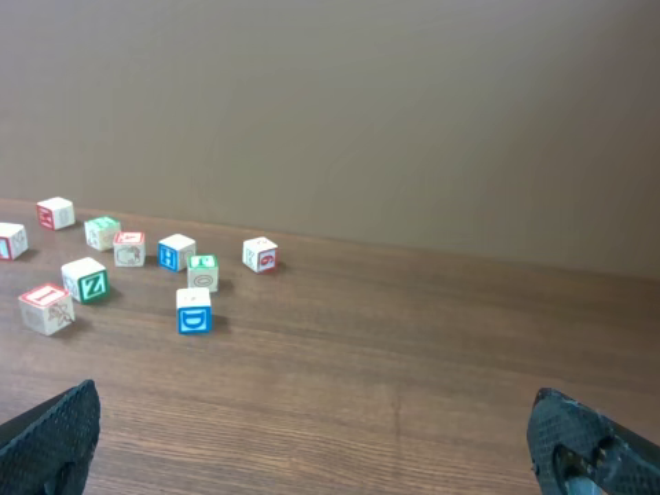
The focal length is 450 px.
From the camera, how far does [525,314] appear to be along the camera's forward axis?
498mm

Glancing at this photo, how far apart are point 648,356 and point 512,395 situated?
0.596ft

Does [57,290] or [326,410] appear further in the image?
[57,290]

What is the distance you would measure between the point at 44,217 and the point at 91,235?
9.0 cm

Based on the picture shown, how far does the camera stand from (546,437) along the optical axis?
0.294ft

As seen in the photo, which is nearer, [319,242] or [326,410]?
[326,410]

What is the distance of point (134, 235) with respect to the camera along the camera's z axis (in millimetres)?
495

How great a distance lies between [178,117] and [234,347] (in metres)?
0.329

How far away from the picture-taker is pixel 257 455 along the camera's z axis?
0.293 m

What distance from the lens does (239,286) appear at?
1.583 ft

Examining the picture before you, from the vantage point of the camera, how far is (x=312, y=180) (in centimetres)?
59.8

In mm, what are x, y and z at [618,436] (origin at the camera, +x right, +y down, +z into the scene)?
(46, 30, 72)

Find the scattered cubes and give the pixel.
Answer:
(194, 310)

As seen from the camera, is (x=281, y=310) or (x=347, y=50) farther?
(x=347, y=50)

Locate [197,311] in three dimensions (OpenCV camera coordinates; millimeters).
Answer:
(-119, 57, 394)

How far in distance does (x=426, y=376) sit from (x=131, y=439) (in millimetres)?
236

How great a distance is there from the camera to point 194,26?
0.519 m

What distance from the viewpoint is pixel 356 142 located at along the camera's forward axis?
0.574 m
